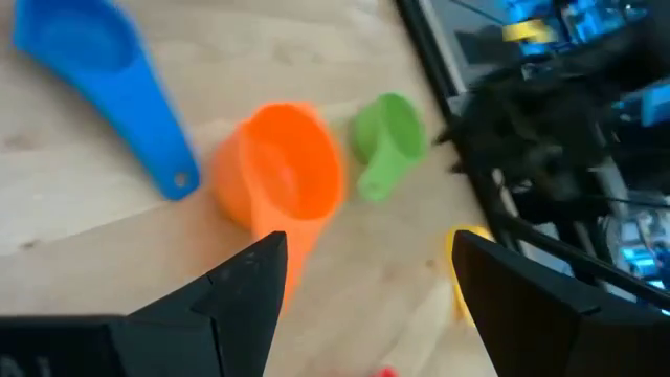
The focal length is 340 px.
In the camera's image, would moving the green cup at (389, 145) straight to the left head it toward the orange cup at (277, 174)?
Yes
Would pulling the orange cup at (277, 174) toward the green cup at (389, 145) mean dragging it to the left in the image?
No
